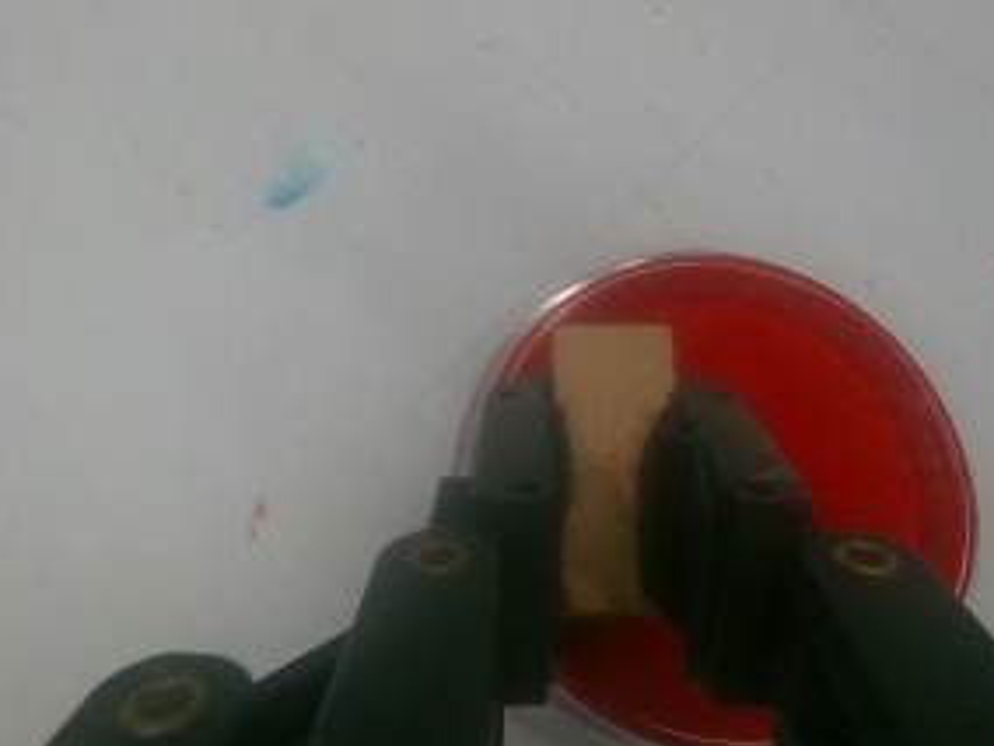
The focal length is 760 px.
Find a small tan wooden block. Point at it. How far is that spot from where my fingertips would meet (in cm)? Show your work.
Where the fingertips would meet: at (605, 464), depth ≈ 11.2 cm
Small tan wooden block: at (610, 358), depth ≈ 9.5 cm
Ahead = object depth - fingertip depth = 9.5 - 11.2 = -1.7 cm
Right of the fingertips ≈ -0.1 cm
Down from the fingertips ≈ -1.4 cm
Total distance = √(ahead² + right² + down²) = √((-1.7)² + (-0.1)² + (-1.4)²) = 2.2 cm
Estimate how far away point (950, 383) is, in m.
0.139
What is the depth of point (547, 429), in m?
0.091
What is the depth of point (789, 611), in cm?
7.3
